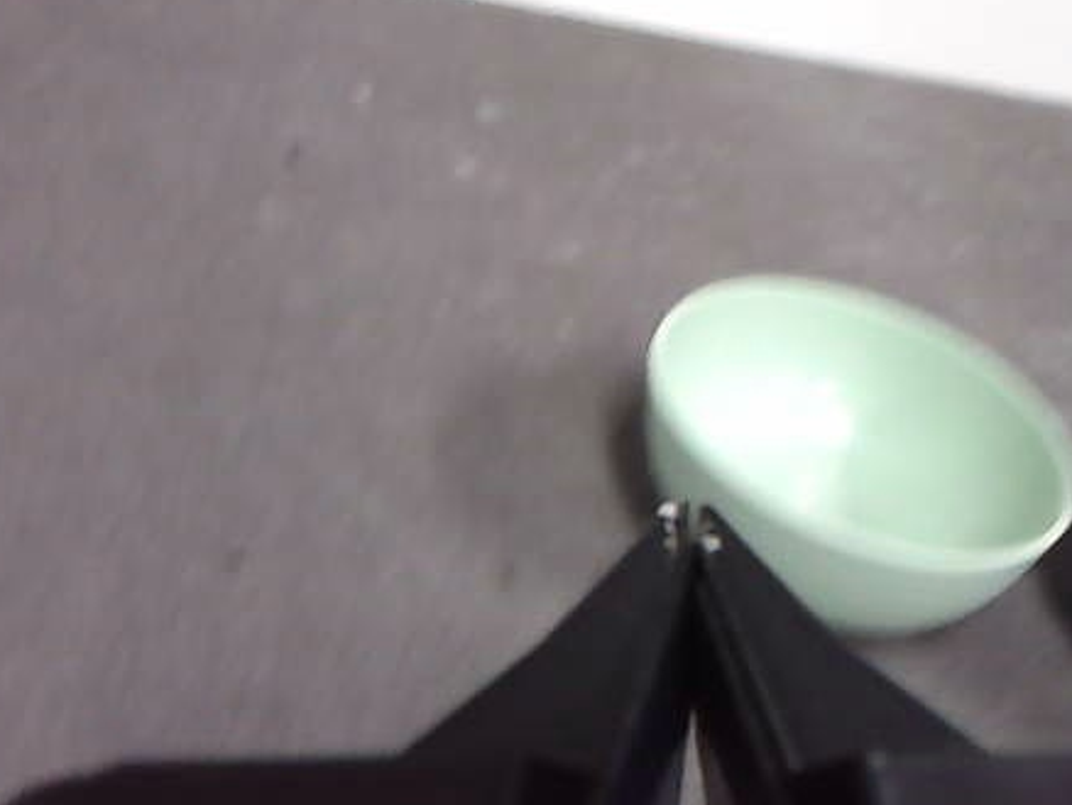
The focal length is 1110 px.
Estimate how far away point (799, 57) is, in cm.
82.3
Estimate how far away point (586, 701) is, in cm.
8.6
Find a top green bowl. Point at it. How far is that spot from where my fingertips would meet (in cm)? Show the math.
Where the fingertips would meet: pixel (688, 544), depth ~ 13.3 cm
Top green bowl: pixel (897, 471), depth ~ 38.9 cm
Ahead = object depth - fingertip depth = 38.9 - 13.3 = 25.6 cm
Right of the fingertips ~ 7.3 cm
Down from the fingertips ~ 2.6 cm
Straight-line distance = sqrt(ahead**2 + right**2 + down**2) = sqrt(25.6**2 + 7.3**2 + 2.6**2) = 26.7 cm
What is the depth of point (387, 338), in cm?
40.9
